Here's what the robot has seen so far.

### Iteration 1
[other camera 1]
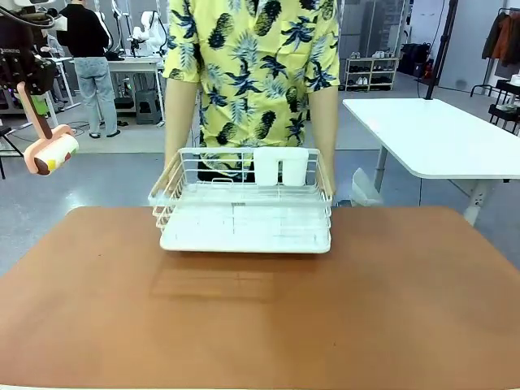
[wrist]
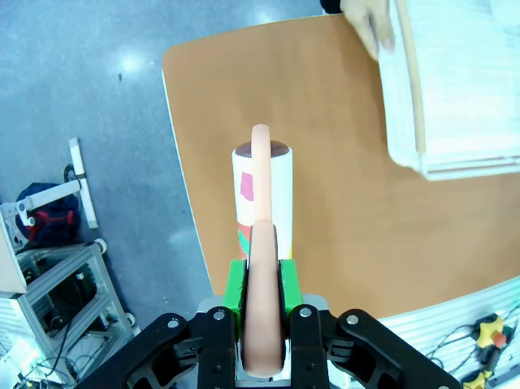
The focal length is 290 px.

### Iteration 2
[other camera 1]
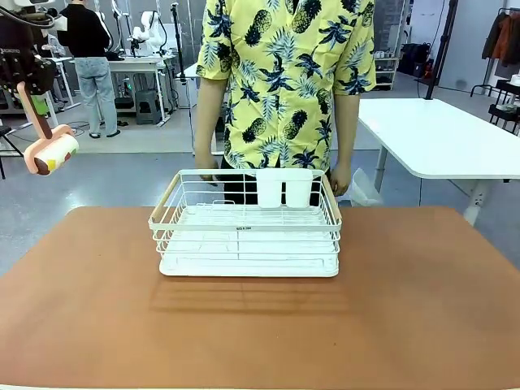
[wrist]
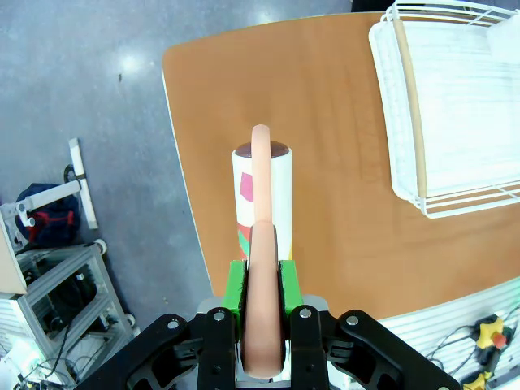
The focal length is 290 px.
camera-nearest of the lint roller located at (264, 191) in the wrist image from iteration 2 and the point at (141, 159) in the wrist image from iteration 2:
the lint roller located at (264, 191) in the wrist image from iteration 2
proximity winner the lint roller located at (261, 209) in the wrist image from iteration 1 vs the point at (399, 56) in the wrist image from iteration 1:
the lint roller located at (261, 209) in the wrist image from iteration 1
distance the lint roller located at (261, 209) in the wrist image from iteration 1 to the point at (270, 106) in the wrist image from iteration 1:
35.4 cm
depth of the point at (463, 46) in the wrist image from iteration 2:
40.7 cm
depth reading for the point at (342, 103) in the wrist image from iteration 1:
46.1 cm
